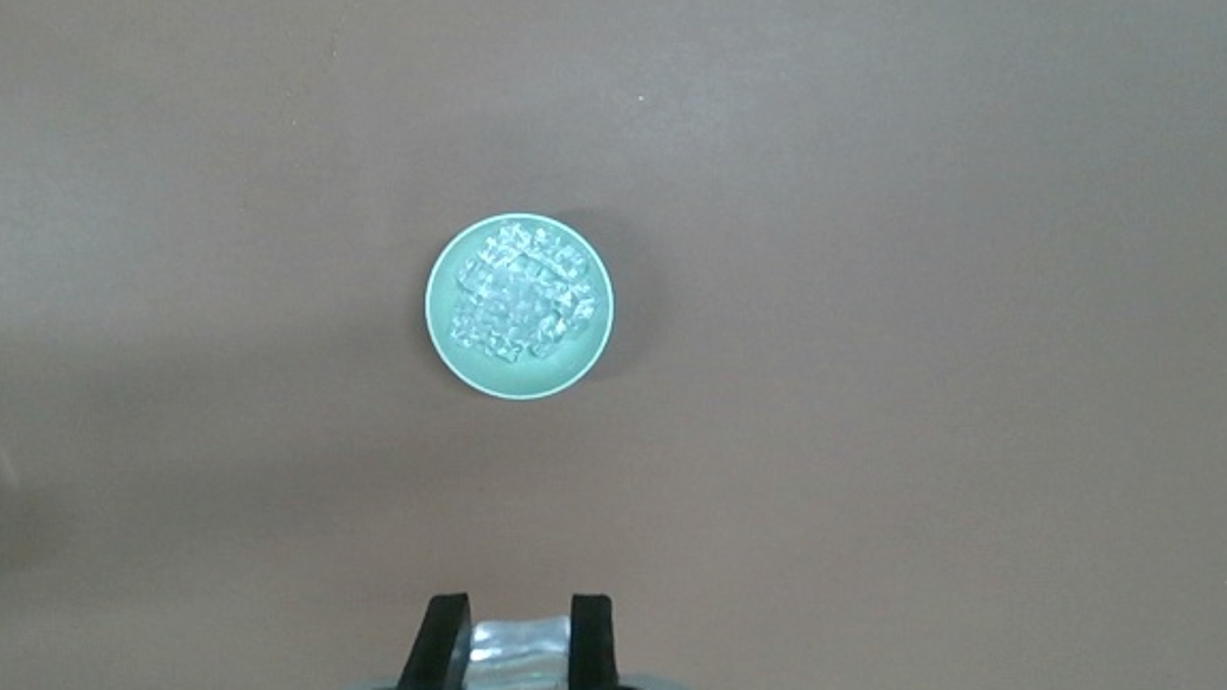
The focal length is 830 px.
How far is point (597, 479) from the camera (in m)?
0.669
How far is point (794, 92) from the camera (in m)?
0.615
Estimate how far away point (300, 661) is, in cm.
69.8
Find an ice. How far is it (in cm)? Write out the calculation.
Pixel: (522, 295)
Edge pixels: (460, 284), (595, 305)
Size in pixels = √((595 - 460)² + (305 - 284)²) = 137 px
Actual size ≈ 10.2 cm
Depth = focal length × actual size / size in pixels = 830 × 10.2 / 137 = 61.8 cm
